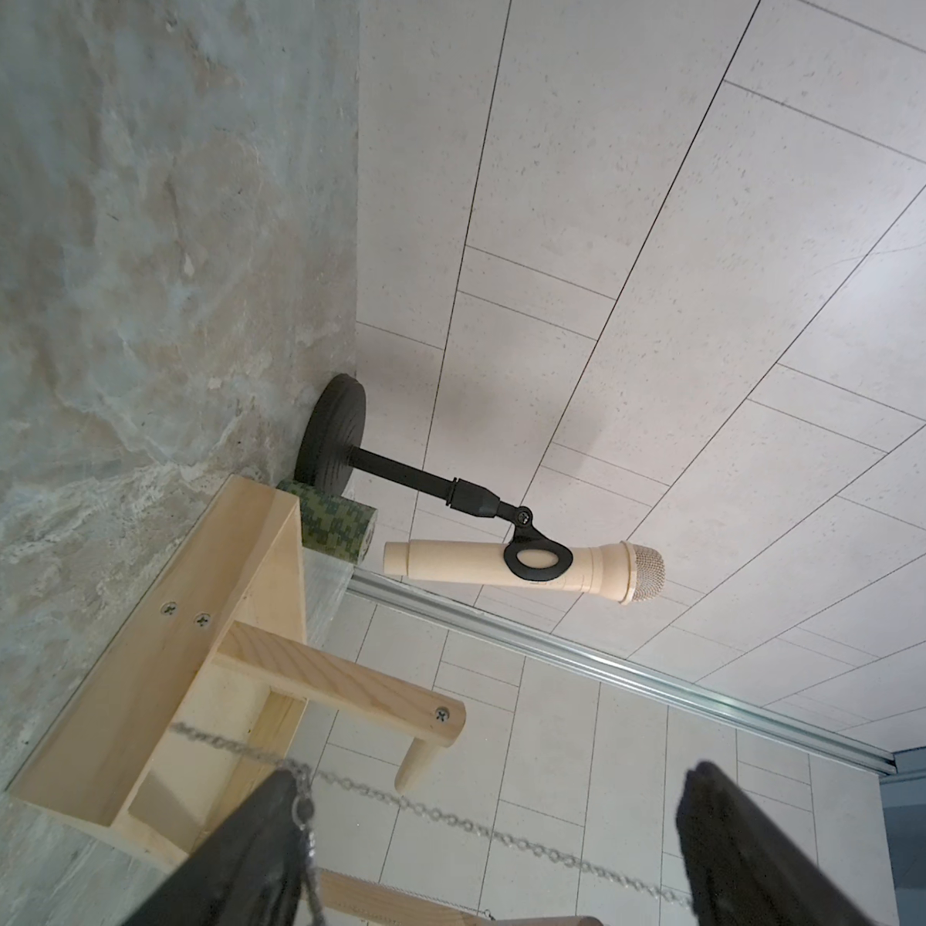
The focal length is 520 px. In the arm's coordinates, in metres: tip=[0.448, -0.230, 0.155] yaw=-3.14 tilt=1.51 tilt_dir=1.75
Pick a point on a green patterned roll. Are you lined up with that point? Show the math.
Green patterned roll: pixel (336, 529)
Going straight down, the gripper lands: left of the image
Error right in the image: about -0.073 m (as if seen from straight overhead; perspective puts the point's pixel right of the landing spot)
Error up in the image: about -0.239 m
Image right, in the arm's axes = (cos(yaw), sin(yaw)) = (cos(-3.14), sin(-3.14)) = (-1.000, -0.002)
Image up, in the arm's axes = (-sin(yaw), cos(yaw)) = (0.002, -1.000)
Move = error right * image right + error up * image up = -0.073 * (-1.000, -0.002) + (-0.239) * (0.002, -1.000) = (0.073, 0.239) m
New position = tip + move = (0.448, -0.230) + (0.073, 0.239) = (0.521, 0.009) m
Distance to move = sqrt(0.073^2 + 0.239^2) = 0.250 m
Lined up (within 0.02 m)? 0.250 >= 0.02, so no
